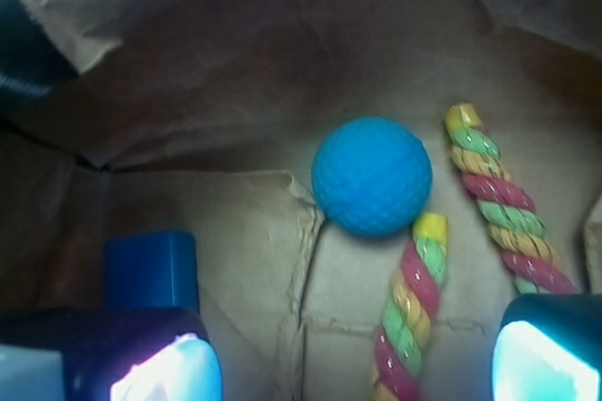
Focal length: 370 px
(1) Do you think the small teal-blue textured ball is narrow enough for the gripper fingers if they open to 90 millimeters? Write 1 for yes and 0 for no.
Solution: 1
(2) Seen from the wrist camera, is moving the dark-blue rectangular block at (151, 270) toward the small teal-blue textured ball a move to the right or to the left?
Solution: right
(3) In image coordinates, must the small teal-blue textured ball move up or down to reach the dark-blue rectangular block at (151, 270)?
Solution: down
